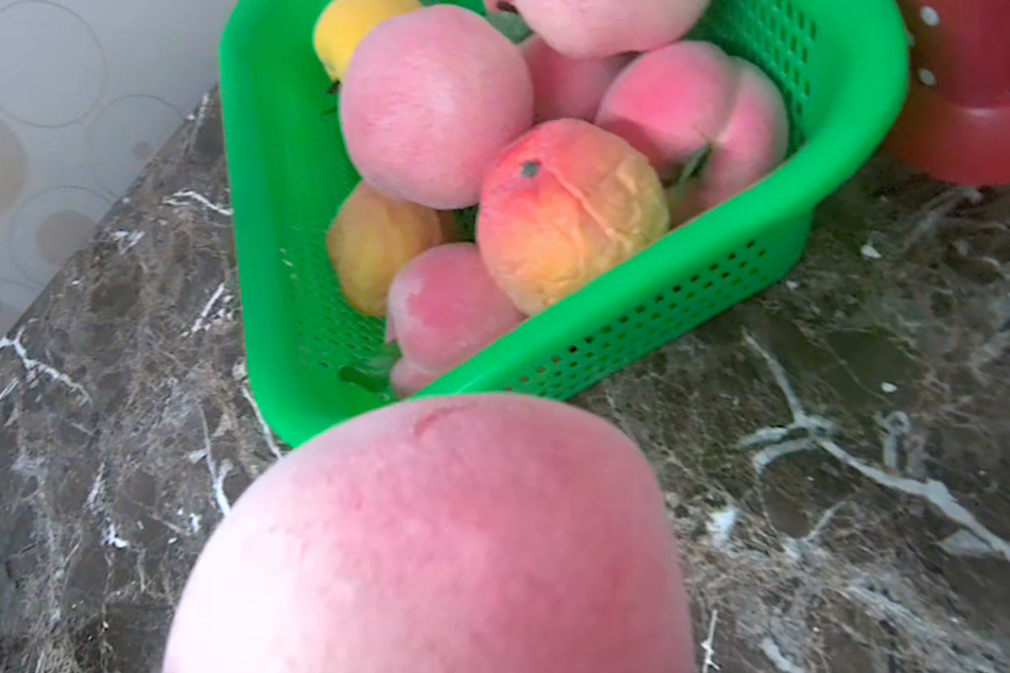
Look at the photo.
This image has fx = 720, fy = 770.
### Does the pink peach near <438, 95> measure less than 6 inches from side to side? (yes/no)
Yes.

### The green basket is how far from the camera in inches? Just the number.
10.2

